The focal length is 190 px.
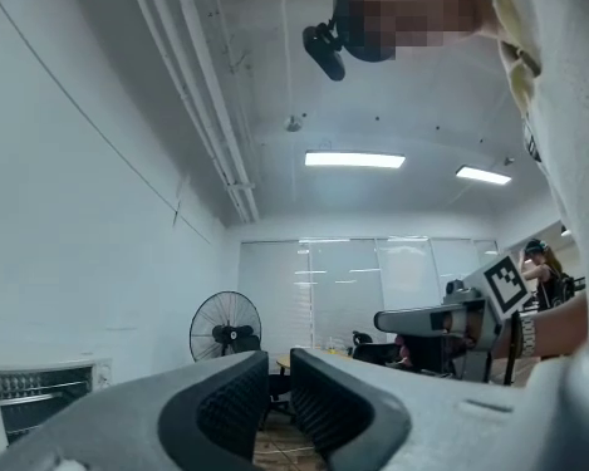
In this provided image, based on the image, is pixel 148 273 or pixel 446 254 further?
pixel 446 254

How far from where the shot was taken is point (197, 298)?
1932mm

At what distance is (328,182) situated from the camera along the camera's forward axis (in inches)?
123.12

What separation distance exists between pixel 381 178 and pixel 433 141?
1118 millimetres

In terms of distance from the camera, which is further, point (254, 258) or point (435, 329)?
point (254, 258)

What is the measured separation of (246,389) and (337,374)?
0.155 ft

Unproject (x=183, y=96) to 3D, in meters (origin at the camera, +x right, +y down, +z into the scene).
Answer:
(-0.812, -1.100, 1.172)

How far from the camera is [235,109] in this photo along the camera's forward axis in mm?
1948

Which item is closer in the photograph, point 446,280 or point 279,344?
point 279,344

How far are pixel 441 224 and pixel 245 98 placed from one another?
3.839 m

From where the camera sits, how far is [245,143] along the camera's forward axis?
7.958 feet

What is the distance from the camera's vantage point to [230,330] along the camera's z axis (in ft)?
4.903

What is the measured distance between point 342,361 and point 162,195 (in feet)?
6.081

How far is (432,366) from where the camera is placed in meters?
0.171

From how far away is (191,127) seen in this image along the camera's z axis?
1.954 metres

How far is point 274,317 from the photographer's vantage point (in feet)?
8.320

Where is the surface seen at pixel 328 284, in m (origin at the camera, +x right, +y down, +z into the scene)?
(0.511, 0.720, 2.742)

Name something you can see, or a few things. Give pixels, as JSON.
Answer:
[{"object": "oven", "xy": [44, 391]}]
